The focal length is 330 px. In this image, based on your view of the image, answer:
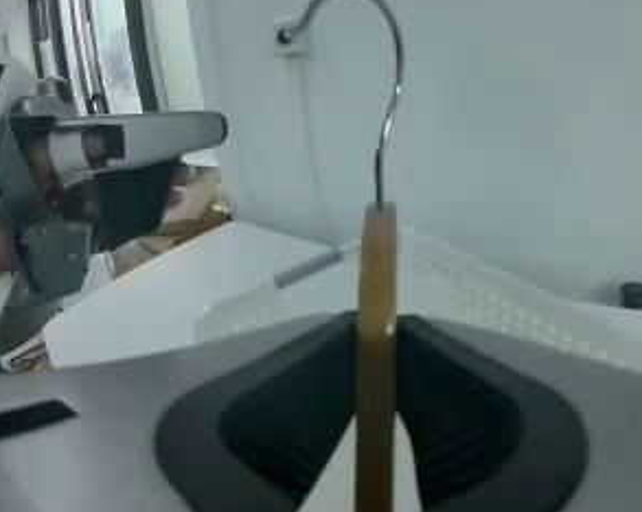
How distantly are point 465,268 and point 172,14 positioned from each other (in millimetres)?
1756

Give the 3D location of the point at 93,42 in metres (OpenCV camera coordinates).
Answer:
(-1.587, -1.254, 1.720)

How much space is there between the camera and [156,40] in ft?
4.733

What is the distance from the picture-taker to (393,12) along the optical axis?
0.507 meters

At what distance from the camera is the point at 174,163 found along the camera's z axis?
0.230 m

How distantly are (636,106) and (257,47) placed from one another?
86.2cm

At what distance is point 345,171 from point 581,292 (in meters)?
0.619

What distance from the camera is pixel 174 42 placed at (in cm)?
137.5

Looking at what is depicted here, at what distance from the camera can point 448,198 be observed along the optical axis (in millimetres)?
667

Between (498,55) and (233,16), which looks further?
(233,16)

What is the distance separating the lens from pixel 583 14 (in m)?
0.327

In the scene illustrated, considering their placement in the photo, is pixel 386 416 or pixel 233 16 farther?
pixel 233 16

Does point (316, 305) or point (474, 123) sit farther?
point (474, 123)

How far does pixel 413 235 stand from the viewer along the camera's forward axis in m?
0.396

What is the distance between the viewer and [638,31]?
29.1cm

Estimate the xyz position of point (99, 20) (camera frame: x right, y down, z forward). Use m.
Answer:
(-1.494, -1.337, 1.600)

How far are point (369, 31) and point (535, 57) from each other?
340 millimetres
